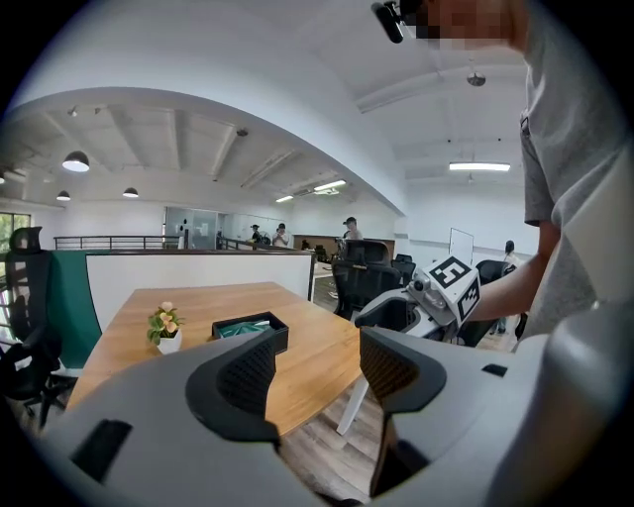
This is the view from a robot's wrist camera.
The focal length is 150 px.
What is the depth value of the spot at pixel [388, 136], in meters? Around 2.411 meters
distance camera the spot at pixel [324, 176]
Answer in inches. Around 181.2 inches
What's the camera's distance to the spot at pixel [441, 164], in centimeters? Around 273.0 centimeters
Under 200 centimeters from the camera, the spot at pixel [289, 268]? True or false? True
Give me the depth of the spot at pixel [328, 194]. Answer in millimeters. Around 5021 millimeters
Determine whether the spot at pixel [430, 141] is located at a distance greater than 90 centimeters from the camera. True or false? True
